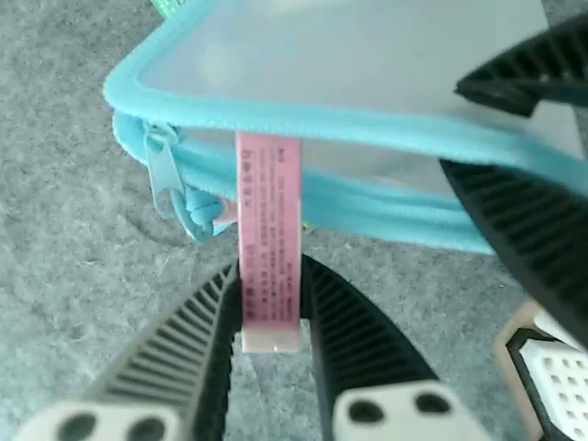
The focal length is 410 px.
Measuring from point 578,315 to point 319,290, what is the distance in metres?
0.059

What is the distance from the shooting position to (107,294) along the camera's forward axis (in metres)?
0.247

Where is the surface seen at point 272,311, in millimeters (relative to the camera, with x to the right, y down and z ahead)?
(-6, 25, 116)

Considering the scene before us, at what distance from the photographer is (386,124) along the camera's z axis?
107mm

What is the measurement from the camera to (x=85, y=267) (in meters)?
0.247

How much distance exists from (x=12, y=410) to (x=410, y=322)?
246mm

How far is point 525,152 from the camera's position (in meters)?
0.098

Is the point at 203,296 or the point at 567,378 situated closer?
the point at 203,296

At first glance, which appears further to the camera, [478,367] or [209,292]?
[478,367]

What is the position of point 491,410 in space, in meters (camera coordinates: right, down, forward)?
(0.113, 0.107, 0.238)

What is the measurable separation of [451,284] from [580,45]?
16.9 cm

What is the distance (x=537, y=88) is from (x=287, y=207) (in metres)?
0.066

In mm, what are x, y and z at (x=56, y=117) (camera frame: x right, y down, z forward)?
(-139, -62, 246)

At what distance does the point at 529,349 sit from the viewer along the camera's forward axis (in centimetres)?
22.9

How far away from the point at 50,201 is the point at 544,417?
0.312 meters

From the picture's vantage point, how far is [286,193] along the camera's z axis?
11.0cm

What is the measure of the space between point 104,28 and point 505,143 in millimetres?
235

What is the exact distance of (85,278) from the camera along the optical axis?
0.247m

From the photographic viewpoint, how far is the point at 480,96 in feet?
0.367

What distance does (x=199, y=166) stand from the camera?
13.6 centimetres

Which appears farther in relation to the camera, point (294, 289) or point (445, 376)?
point (445, 376)
